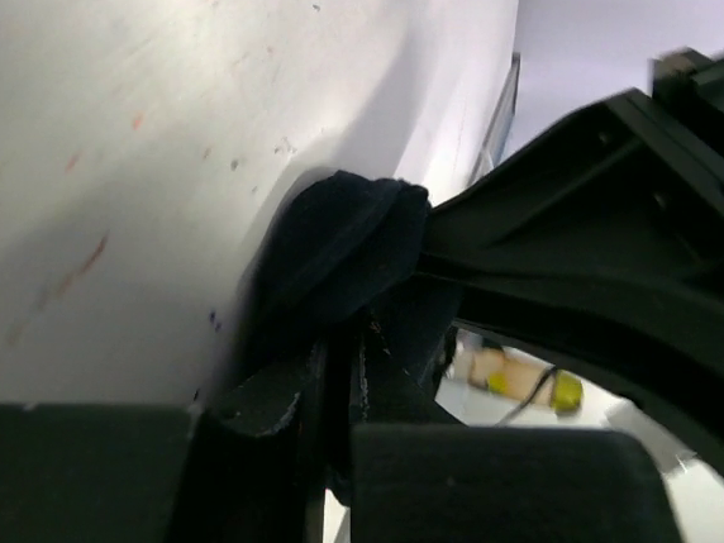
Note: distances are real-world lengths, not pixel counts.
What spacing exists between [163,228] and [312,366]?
39mm

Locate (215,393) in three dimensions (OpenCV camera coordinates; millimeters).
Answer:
(-33, 27, 112)

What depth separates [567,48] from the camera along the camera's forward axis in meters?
0.514

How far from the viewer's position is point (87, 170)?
0.068 m

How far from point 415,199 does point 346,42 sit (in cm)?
4.8

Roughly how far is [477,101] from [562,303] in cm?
27.4

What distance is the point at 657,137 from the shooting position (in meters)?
0.121

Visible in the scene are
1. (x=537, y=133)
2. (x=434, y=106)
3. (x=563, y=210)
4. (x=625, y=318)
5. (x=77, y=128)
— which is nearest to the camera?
(x=77, y=128)

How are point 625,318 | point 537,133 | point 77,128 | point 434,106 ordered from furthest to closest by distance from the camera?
1. point 537,133
2. point 434,106
3. point 625,318
4. point 77,128

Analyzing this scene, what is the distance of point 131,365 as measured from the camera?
0.084 meters

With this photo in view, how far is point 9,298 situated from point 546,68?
0.586 m

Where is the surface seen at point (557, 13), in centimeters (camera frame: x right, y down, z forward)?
(19.7, -26.1, 49.0)

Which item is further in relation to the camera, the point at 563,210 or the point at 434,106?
the point at 434,106

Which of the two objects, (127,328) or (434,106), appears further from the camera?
(434,106)

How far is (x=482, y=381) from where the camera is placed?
2.591ft

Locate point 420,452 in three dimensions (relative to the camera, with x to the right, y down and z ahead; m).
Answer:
(0.004, 0.012, 0.033)

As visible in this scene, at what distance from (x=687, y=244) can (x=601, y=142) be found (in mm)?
43

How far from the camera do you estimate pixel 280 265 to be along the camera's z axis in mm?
118

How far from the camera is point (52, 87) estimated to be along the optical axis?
6.0cm

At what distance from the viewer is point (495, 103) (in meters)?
0.459

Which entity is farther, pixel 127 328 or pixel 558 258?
pixel 558 258

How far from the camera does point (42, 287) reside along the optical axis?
65 mm

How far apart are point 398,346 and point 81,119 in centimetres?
10.4
